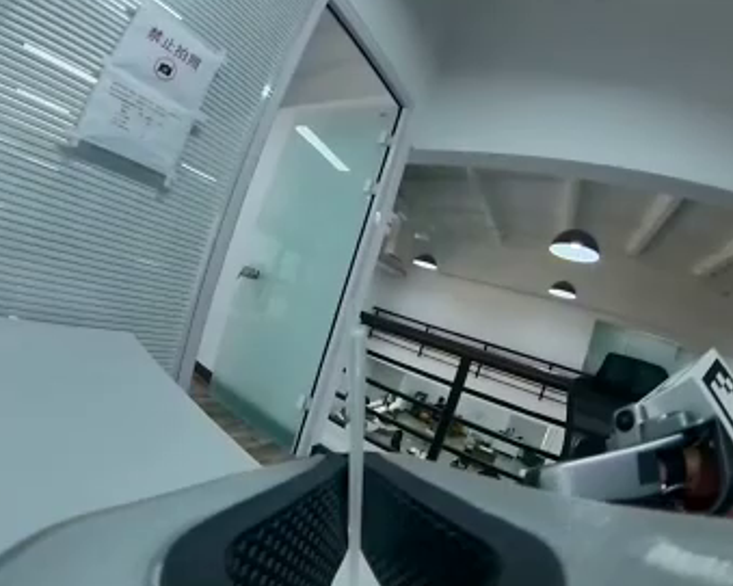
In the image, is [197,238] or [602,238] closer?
[197,238]

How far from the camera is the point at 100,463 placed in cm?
33.5

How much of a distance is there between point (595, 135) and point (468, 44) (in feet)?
3.81

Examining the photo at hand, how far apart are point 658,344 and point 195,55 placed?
7225 mm

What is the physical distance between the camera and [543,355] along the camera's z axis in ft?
17.58

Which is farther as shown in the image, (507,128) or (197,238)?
(507,128)

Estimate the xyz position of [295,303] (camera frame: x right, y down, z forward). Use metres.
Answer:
(-0.466, 0.070, 2.094)

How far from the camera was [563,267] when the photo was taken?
5378 mm

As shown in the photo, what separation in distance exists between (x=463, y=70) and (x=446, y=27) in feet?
1.41

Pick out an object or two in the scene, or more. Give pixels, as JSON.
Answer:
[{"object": "card", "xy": [353, 461]}]

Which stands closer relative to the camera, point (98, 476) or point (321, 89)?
point (98, 476)

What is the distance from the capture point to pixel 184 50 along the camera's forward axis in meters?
0.80

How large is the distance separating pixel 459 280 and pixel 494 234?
1.08 meters

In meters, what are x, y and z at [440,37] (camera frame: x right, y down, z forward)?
(0.539, -1.847, 1.983)

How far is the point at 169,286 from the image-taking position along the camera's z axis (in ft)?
3.31

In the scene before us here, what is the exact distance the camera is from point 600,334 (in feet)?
17.25

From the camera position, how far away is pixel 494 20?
190.6 centimetres

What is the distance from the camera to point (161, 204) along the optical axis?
912mm
